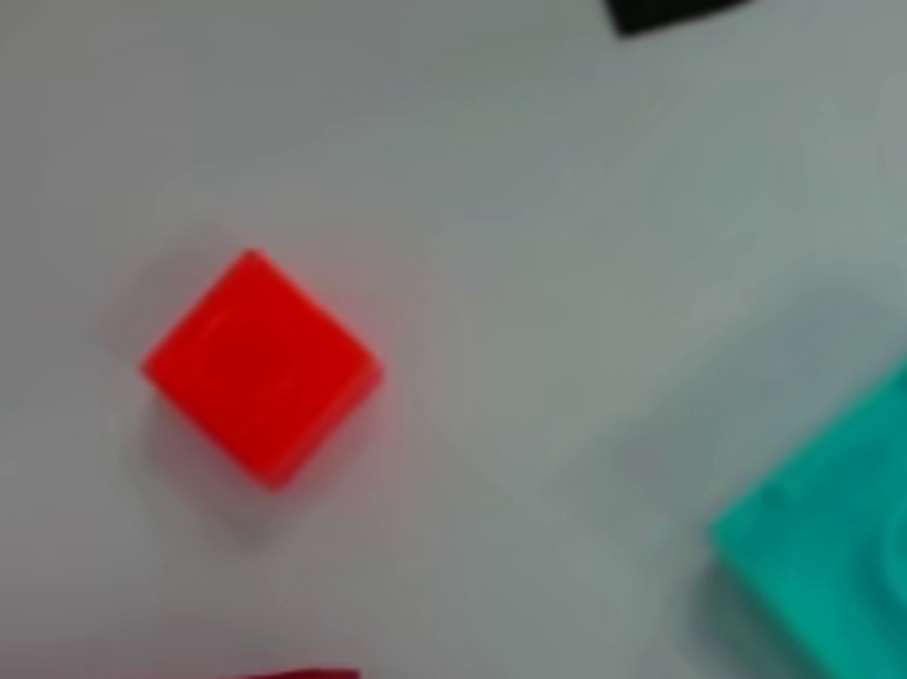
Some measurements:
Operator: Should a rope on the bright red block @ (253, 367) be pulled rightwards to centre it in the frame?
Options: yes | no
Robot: yes
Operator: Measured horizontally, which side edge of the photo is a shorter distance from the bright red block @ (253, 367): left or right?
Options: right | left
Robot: left
